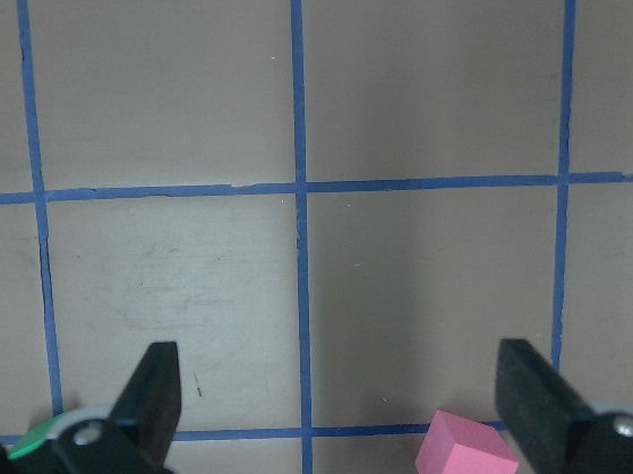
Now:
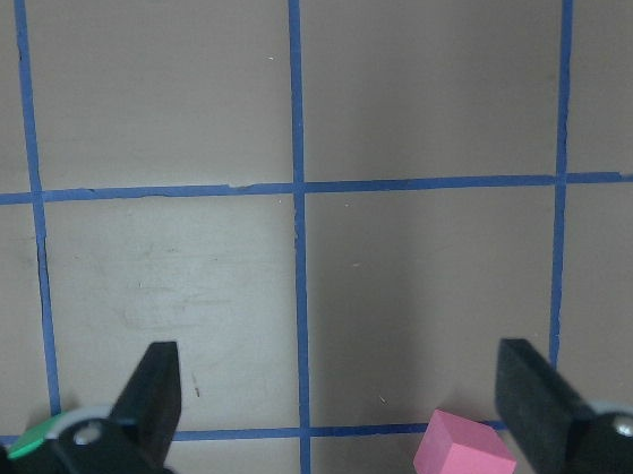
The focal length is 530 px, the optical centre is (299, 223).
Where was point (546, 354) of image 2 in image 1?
[548, 355]
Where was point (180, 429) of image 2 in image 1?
[181, 429]
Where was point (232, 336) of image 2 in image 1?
[234, 336]
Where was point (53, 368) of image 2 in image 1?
[55, 367]
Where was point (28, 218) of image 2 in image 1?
[31, 218]
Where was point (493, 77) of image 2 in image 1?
[495, 77]
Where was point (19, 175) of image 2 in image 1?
[22, 175]
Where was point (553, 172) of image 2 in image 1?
[555, 172]
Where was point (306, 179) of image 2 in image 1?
[308, 179]
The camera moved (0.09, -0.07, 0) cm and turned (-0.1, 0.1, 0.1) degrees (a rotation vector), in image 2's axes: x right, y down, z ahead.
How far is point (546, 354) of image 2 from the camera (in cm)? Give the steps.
Same point in image 1: (548, 355)
Lens distortion: small
With the camera's turn undone = (548, 355) rotated by (0.1, -0.1, -0.1) degrees = (547, 353)
Shift in x = 547 - 546 = 1 px, too small to triangulate
Estimated depth ≈ 50.5 cm
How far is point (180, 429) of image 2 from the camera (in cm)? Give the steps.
Same point in image 1: (181, 429)
Lens distortion: small
With the camera's turn undone = (181, 429) rotated by (0.1, -0.1, -0.1) degrees = (180, 428)
Shift in y = 428 - 429 = -1 px, too small to triangulate
Estimated depth ≈ 51.2 cm
